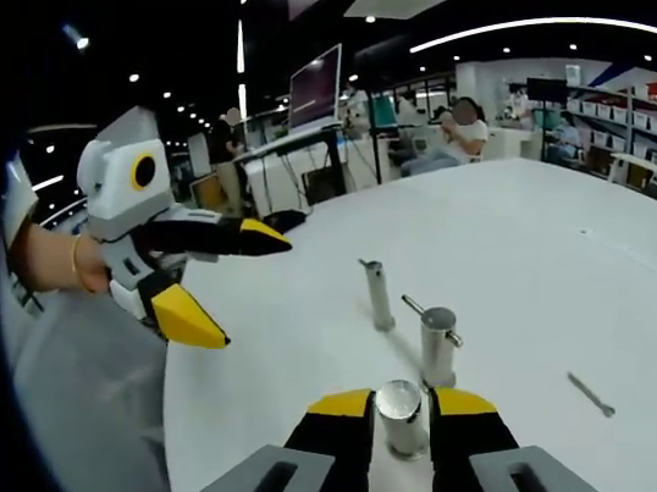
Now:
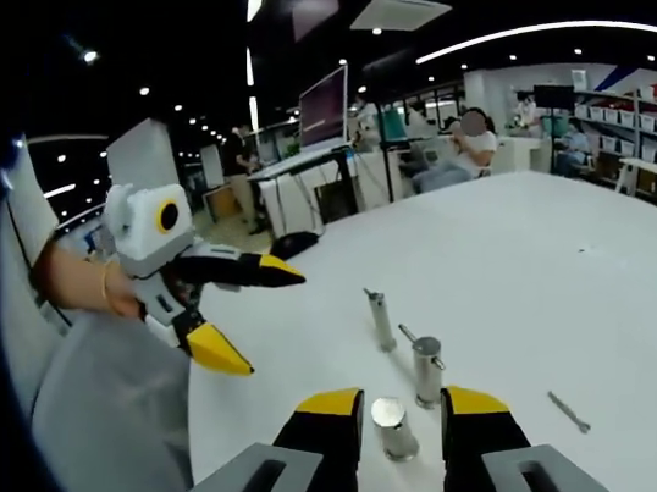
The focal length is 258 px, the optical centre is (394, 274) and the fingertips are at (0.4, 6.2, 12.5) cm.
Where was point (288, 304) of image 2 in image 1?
[274, 278]
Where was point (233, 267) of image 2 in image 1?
[212, 233]
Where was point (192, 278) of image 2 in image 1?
[166, 247]
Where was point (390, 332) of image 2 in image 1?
[388, 309]
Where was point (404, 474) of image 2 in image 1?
[412, 474]
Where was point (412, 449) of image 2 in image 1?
[422, 446]
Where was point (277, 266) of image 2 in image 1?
[260, 230]
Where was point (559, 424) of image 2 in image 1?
[580, 408]
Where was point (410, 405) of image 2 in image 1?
[415, 393]
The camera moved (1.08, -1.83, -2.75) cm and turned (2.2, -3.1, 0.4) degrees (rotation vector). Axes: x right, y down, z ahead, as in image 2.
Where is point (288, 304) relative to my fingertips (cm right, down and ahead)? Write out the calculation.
Same point in image 1: (274, 278)
Lens distortion: too large to triangulate
Depth ≈ 34.3 cm
Right of the camera ≈ -15.1 cm
Down from the camera ≈ 4.3 cm
From the fingertips = (right, down, depth) - fingertips = (-15.1, 4.3, 34.3) - (0.4, 6.2, 12.5) = (-15.5, -1.9, 21.8) cm
Between the fingers? no
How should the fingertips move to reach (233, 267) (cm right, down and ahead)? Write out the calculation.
Same point in image 1: (212, 233)
Lens distortion: too large to triangulate
Depth ≈ 21.1 cm
Right of the camera ≈ -15.3 cm
Down from the camera ≈ -0.6 cm
From the fingertips = (right, down, depth) - fingertips = (-15.3, -0.6, 21.1) - (0.4, 6.2, 12.5) = (-15.7, -6.8, 8.6) cm
Between the fingers? no
